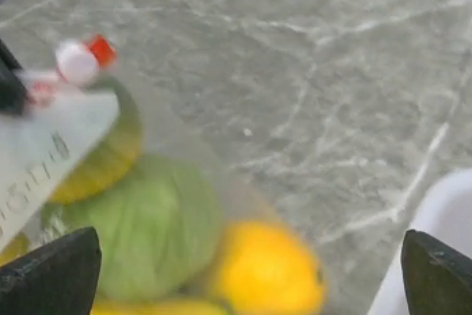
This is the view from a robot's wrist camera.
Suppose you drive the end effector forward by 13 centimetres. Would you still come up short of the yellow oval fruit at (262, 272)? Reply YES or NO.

NO

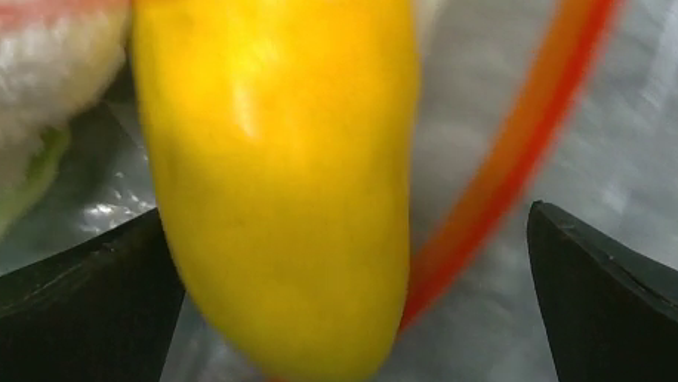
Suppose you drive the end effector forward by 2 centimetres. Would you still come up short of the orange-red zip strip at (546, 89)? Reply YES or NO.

YES

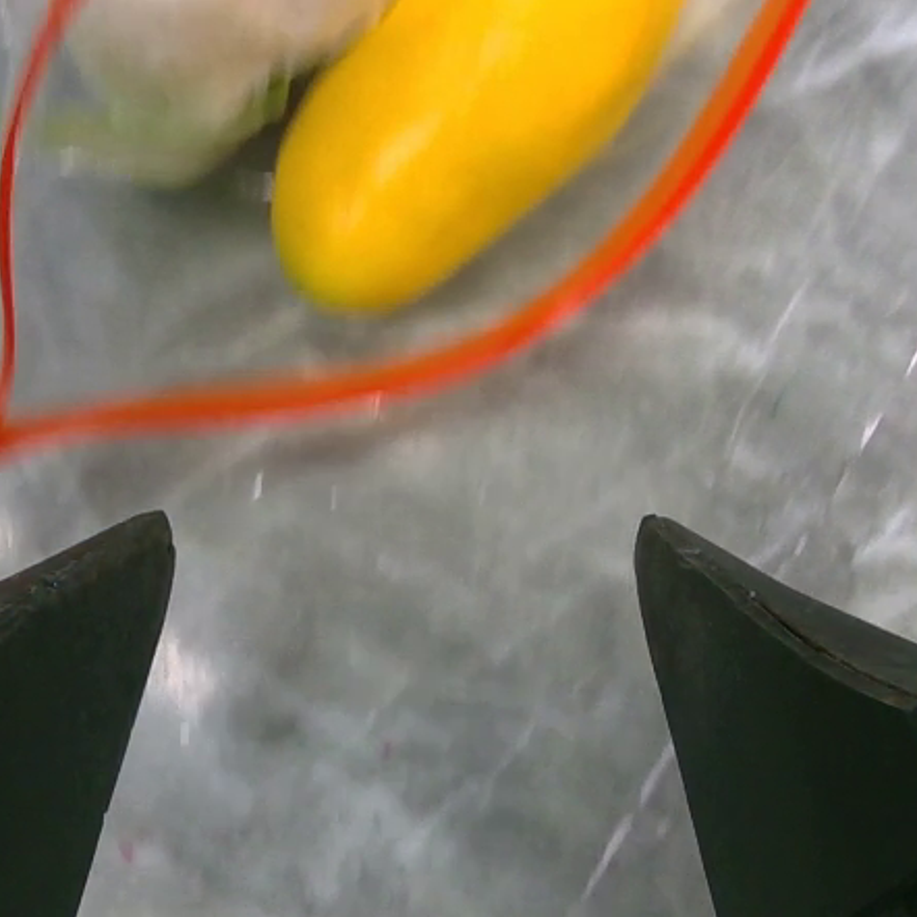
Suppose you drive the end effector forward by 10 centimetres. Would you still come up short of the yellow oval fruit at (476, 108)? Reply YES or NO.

NO

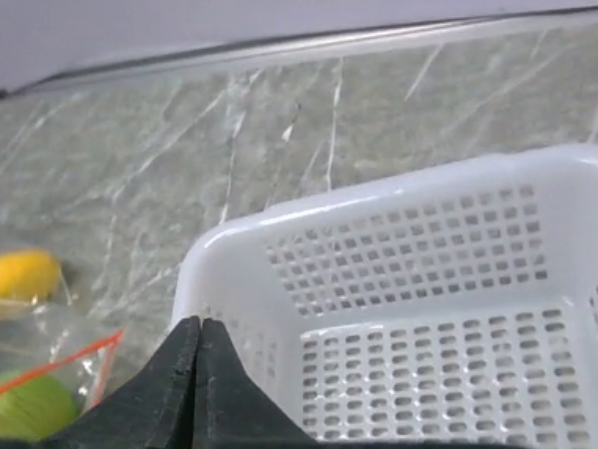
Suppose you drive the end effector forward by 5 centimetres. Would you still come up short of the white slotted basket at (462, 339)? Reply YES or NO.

YES

